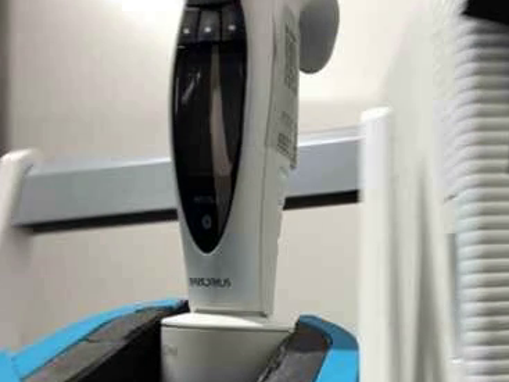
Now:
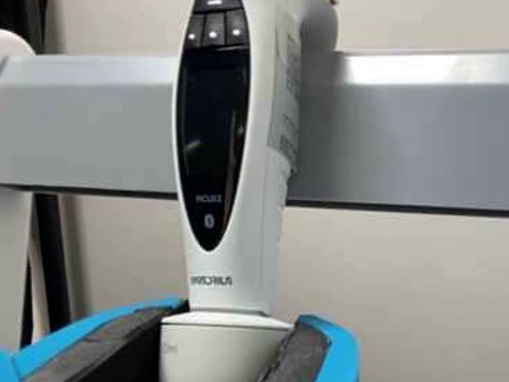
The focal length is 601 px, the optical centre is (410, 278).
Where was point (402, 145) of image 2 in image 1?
hidden
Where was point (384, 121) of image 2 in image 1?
hidden
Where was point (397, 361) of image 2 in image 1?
out of view
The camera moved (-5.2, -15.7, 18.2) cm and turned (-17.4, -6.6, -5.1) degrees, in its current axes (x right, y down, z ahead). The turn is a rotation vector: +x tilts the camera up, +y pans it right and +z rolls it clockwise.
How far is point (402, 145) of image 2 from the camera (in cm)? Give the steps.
Same point in image 1: hidden, so can't triangulate
Estimated depth ~ 19.1 cm
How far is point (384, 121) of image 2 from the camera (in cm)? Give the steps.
Same point in image 1: hidden, so can't triangulate
Estimated depth ~ 19.2 cm
